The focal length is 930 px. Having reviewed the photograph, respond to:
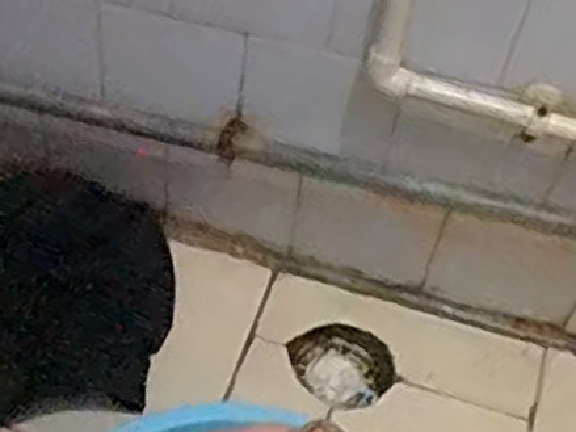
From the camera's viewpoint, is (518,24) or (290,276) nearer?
(518,24)

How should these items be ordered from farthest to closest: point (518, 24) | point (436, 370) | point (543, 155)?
point (436, 370)
point (543, 155)
point (518, 24)

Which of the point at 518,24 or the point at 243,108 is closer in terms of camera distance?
the point at 518,24

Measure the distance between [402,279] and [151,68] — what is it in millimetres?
360

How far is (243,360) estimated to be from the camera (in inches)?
39.46

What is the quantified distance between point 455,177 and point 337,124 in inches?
4.93

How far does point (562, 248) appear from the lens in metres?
0.96

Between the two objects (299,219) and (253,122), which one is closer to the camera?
(253,122)

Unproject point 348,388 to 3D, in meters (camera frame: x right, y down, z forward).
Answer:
(0.063, 0.185, 1.018)

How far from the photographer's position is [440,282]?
3.433 ft

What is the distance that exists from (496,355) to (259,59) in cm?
41.1

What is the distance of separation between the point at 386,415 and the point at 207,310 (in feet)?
0.70

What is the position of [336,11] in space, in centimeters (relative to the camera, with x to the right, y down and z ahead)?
(4.1, -18.1, 85.7)

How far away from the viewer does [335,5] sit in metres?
0.85

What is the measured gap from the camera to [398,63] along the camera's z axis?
82.1 cm

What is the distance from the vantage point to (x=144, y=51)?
926mm

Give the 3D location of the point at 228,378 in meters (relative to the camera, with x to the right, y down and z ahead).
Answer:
(-0.063, 0.173, 0.991)

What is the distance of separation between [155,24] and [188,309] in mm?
303

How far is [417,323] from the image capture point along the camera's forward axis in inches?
41.76

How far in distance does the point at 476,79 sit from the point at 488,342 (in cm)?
33.7

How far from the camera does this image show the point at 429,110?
88.9 cm

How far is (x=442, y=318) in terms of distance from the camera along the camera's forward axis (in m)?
1.06

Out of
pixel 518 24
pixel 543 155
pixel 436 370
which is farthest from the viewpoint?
pixel 436 370
